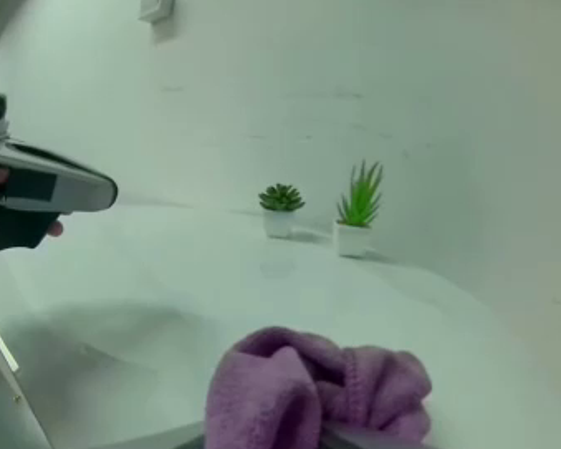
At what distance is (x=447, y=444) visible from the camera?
8.8cm

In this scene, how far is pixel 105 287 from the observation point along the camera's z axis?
0.780 ft

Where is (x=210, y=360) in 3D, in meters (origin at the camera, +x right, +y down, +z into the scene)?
(-0.048, 0.091, 0.149)

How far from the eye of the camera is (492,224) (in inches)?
15.59

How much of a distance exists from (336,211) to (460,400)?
0.426 m

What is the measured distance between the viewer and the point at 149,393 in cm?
11.6

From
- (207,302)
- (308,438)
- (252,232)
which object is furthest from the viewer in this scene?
(252,232)

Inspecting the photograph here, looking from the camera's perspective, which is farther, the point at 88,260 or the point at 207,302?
the point at 88,260

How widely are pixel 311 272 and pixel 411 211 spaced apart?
27.8 centimetres

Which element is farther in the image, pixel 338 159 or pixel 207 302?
pixel 338 159

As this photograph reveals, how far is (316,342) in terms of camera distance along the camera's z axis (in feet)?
0.333

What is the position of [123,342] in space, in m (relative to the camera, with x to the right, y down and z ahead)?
(-0.124, 0.085, 0.158)

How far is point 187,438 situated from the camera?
6.3 centimetres

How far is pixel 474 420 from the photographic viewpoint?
0.101 meters

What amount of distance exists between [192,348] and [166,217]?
45.8 centimetres

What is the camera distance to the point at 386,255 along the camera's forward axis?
1.252 ft

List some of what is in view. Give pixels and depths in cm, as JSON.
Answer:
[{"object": "cloth", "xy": [295, 401], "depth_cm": 6.8}]

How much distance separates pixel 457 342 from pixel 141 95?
908mm
